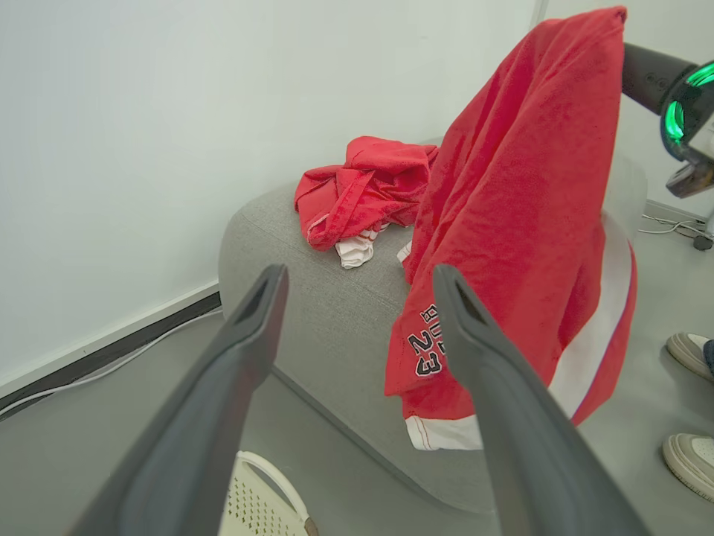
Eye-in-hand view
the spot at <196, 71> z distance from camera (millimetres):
548
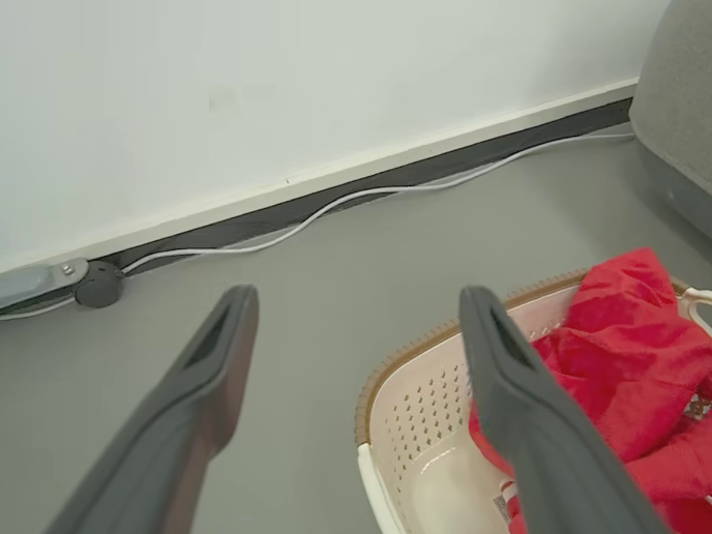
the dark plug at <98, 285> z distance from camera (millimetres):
575
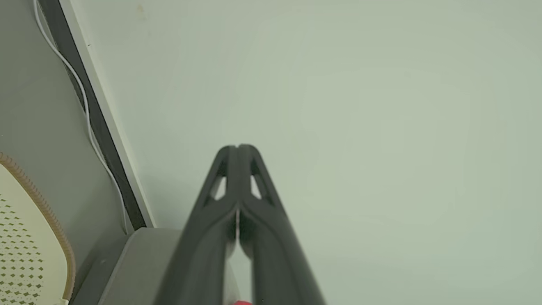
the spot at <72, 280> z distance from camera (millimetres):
457
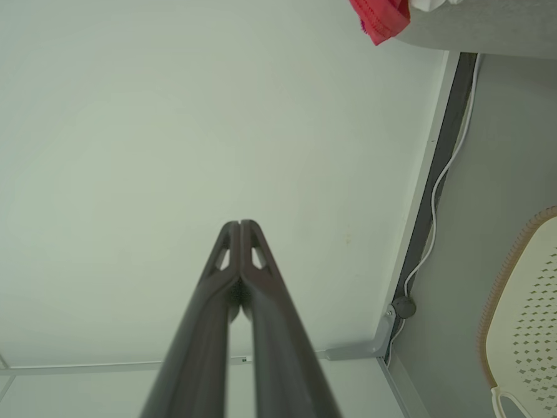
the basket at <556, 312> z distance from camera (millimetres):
451
